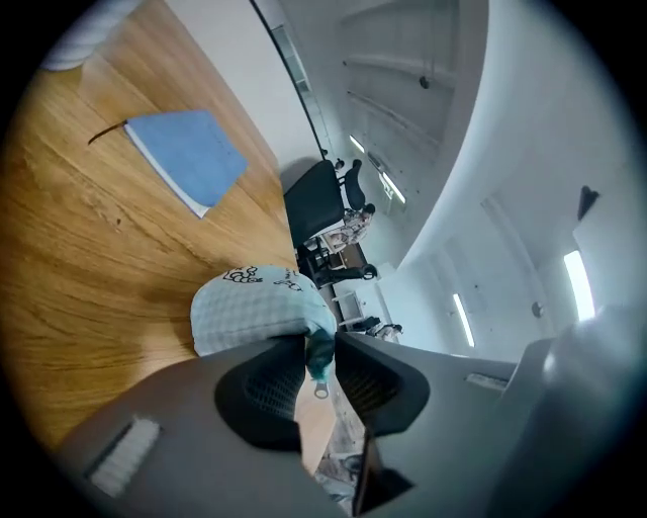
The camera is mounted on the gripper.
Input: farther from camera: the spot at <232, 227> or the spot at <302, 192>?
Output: The spot at <302, 192>
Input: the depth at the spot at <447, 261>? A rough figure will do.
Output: Around 326 cm
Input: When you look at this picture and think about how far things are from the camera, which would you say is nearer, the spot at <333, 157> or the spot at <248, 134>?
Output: The spot at <248, 134>
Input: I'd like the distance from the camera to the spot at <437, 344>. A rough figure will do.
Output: Around 317 cm
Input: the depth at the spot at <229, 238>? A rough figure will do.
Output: Around 20 cm
